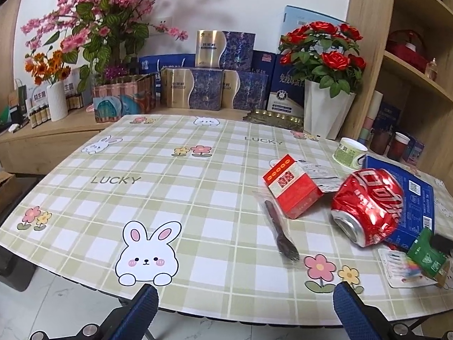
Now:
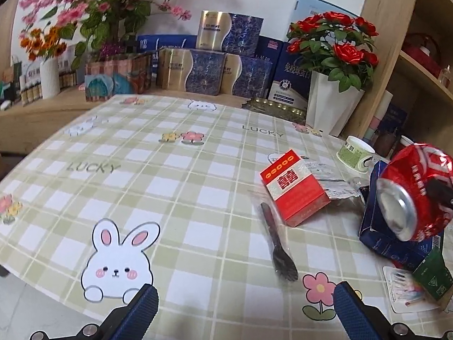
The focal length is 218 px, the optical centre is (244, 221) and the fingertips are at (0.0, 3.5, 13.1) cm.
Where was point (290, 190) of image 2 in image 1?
[288, 188]
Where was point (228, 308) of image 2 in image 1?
[242, 284]
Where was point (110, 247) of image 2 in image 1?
[139, 242]
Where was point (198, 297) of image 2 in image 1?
[217, 276]
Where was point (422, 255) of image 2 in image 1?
[413, 235]
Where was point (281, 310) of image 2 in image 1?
[286, 285]
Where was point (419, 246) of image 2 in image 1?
[410, 227]
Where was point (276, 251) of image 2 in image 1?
[280, 238]
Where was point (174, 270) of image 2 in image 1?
[196, 256]
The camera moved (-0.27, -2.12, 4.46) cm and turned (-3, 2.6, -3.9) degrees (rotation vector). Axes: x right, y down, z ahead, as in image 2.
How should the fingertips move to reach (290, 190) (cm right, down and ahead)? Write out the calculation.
Match in image 1: (288, 188)
Lens distortion: small
Without the rotation = (288, 188) rotated by (3, -2.6, 3.9) degrees = (281, 179)
Shift in y = 179 − 190 = -11 px
Pixels from centre = 179 − 221 = -42 px
Depth = (focal length × move down − pixels from centre × move ahead) ÷ shift = (218 × (-2.12) − (-42) × 4.46) ÷ (-11) = (-462.16 − (-187.32)) ÷ (-11) = -274.84 ÷ (-11) = 25.0 cm
Right of the camera = (x − centre x) × depth ÷ focal length = (290 − 244) × 25.0 ÷ 218 = 5.3 cm
Down from the camera = (y − centre y) × depth ÷ focal length = (190 − 221) × 25.0 ÷ 218 = -3.6 cm
From the fingertips = (right, down, depth) − fingertips = (5.3, -3.6, 25.0) − (0.0, 3.5, 13.1) = (5.3, -7.1, 11.9) cm
Between the fingers? no
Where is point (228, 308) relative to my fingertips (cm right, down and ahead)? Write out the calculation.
Match in image 1: (242, 284)
Lens distortion: too large to triangulate
Estimated depth ≈ 17.1 cm
Right of the camera ≈ -1.3 cm
Down from the camera ≈ 7.2 cm
From the fingertips = (right, down, depth) − fingertips = (-1.3, 7.2, 17.1) − (0.0, 3.5, 13.1) = (-1.3, 3.7, 4.0) cm
Between the fingers? no
